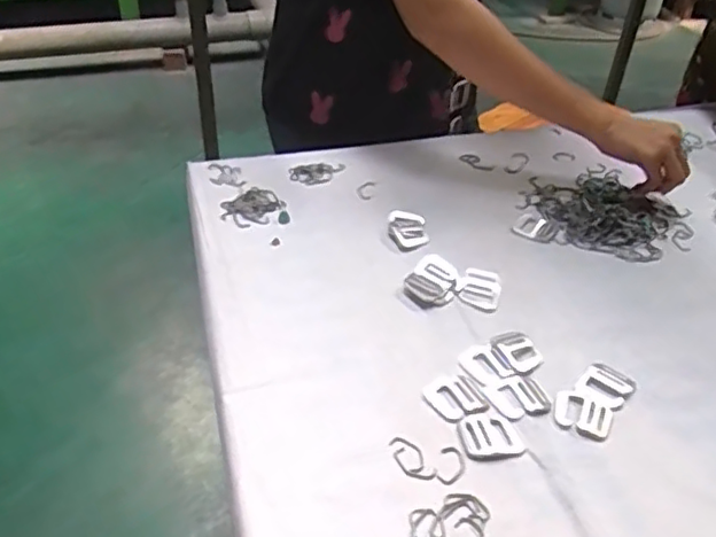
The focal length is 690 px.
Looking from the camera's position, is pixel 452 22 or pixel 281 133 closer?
pixel 452 22

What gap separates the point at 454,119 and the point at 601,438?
24.57 inches

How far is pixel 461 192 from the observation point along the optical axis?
85.2cm

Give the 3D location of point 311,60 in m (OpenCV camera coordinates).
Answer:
(-0.071, -0.316, 1.048)

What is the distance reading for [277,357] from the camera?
61.4 cm

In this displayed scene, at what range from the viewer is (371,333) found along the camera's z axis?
2.127ft

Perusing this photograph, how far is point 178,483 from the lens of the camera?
57.07 inches

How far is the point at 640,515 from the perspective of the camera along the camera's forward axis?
19.89 inches

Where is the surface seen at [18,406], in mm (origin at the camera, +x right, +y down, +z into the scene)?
(-780, 318, 1587)

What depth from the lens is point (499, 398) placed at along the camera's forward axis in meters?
0.59

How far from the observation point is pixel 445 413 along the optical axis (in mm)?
576

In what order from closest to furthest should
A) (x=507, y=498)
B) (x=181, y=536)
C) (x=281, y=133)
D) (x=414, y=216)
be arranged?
(x=507, y=498) < (x=414, y=216) < (x=281, y=133) < (x=181, y=536)

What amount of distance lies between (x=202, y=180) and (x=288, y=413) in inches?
15.46

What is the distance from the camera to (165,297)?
1.97 meters

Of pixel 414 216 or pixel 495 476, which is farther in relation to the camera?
pixel 414 216

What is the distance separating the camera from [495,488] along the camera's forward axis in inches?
20.36

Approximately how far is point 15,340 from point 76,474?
0.49m

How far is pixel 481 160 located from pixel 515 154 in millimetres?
60

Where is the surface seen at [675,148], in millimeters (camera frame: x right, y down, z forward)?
(367, -139, 799)

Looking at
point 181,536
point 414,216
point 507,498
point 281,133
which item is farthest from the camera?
point 181,536

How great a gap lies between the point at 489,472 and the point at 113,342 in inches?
57.30

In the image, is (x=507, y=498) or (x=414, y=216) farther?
(x=414, y=216)

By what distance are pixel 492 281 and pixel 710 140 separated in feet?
1.75
